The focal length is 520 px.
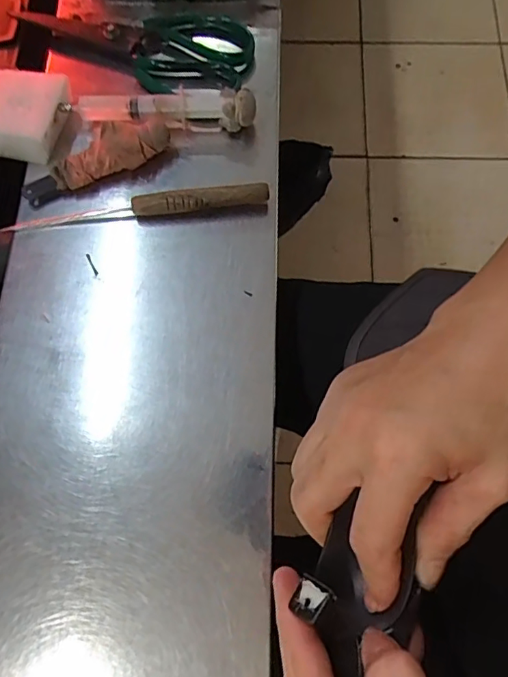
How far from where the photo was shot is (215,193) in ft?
1.249

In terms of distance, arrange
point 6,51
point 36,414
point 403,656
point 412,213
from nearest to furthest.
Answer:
point 403,656
point 36,414
point 6,51
point 412,213

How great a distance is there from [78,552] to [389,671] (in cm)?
19.5

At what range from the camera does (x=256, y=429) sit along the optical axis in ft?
1.100

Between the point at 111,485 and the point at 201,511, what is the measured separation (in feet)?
0.195

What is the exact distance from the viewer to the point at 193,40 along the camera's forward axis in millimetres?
454

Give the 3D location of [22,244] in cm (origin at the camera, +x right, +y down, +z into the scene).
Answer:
(-17.2, -7.0, 38.5)

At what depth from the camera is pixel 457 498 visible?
0.220 metres

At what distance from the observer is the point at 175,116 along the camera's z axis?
41.1 cm

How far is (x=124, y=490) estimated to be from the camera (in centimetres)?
32.4

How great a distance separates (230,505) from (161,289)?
15.5 cm

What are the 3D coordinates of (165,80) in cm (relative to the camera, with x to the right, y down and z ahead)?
(-7.7, -22.6, 45.2)

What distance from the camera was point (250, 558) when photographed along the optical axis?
31.0 centimetres

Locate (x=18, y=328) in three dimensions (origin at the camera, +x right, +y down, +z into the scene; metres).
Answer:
(-0.165, -0.007, 0.362)

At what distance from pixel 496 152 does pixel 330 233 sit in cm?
53.4

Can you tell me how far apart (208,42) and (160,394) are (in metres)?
0.314

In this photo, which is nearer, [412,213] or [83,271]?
[83,271]

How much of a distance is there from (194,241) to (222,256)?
2.4 cm

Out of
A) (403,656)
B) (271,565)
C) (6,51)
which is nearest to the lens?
(403,656)

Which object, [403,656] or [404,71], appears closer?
[403,656]

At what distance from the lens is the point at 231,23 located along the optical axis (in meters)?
0.456

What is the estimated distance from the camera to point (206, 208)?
38.8 centimetres
